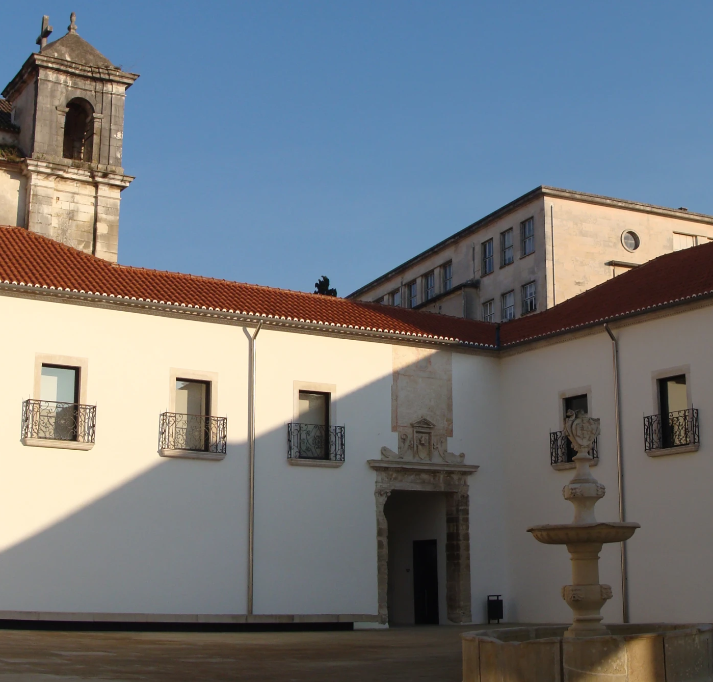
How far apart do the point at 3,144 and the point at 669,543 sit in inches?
727

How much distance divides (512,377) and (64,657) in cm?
1477

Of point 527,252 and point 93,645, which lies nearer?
point 93,645

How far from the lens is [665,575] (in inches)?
887

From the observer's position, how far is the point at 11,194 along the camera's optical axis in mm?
28152

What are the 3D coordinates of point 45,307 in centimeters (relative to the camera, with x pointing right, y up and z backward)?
(-584, 62, -2215)

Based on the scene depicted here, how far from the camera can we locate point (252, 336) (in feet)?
79.6

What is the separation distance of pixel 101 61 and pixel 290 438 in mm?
12017

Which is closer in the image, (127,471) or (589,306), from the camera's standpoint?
(127,471)

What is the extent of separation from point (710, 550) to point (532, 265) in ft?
80.0

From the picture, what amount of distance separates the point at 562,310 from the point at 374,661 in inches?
550

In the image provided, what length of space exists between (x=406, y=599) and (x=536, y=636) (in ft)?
44.5

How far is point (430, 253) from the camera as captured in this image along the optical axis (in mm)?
53441

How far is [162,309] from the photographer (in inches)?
915

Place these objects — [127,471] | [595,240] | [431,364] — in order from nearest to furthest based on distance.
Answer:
[127,471] < [431,364] < [595,240]

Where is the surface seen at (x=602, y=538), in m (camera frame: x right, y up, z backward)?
(2.49, -2.00, -11.86)

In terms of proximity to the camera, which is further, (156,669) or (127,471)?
(127,471)

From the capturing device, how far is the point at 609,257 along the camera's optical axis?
45353 mm

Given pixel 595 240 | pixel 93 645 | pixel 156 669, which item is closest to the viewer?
pixel 156 669

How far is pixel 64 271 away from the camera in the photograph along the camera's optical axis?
2342 centimetres

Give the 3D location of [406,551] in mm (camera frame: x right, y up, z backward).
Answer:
(1201, -5008, -27943)

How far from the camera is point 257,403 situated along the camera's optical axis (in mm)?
24052

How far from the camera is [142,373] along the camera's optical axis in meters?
23.0
